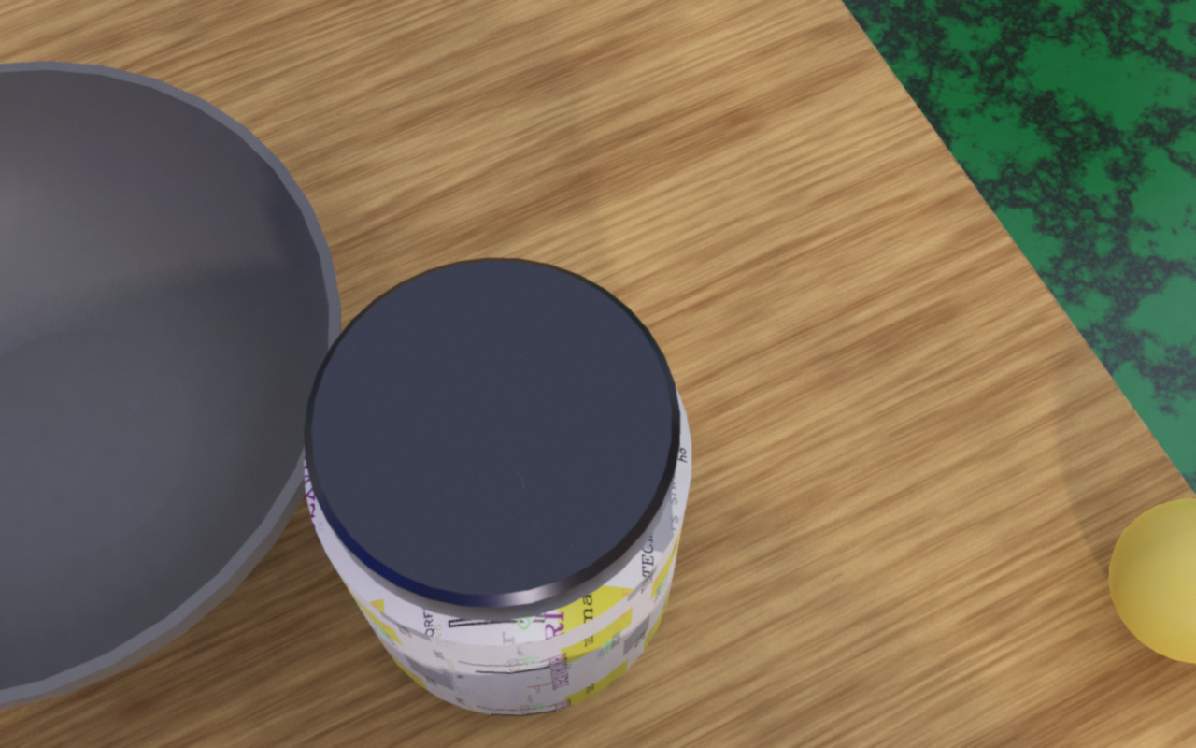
Which sits closer to the camera, the spot at [239, 285] or the spot at [433, 584], in this frame?
The spot at [433, 584].
What's the camera depth reading for the jar at pixel [501, 481]?
Roughly 0.282m.
distance camera the spot at [874, 8]
Roughly 1.260m.
camera to the spot at [448, 296] distance pls
Roughly 0.299m.
Say the depth of the spot at [994, 672].
Roughly 0.374m.
Distance of the spot at [50, 150] from the lens?
Roughly 0.399m.
